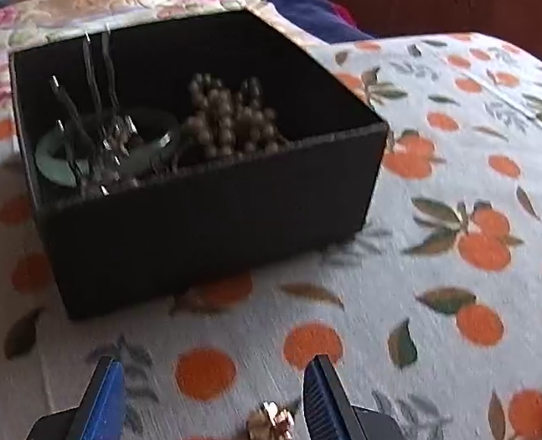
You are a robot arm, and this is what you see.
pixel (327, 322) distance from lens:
18.8 centimetres
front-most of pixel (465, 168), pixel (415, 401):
pixel (415, 401)
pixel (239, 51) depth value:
26.7 centimetres
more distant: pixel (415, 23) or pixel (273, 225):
pixel (415, 23)
